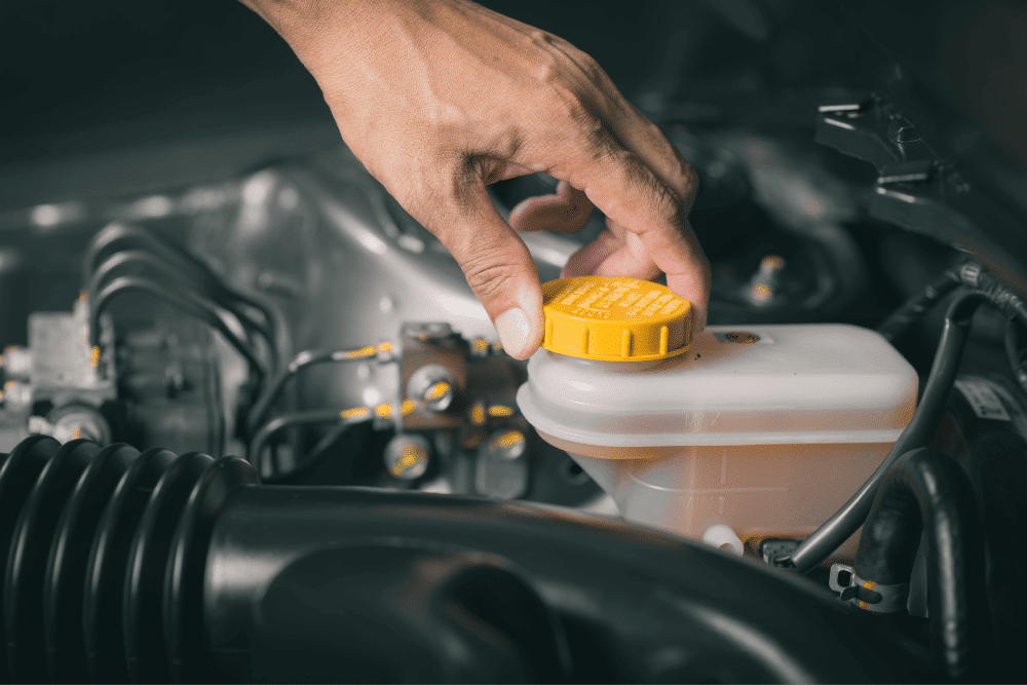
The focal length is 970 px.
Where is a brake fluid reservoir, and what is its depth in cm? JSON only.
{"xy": [714, 409], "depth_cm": 32.8}
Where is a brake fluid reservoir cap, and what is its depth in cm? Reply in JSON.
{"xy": [614, 318], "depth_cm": 32.1}
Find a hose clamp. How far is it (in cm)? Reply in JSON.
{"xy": [867, 592], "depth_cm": 26.8}
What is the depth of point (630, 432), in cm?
33.0
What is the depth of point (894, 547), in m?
0.262
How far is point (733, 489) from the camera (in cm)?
34.2
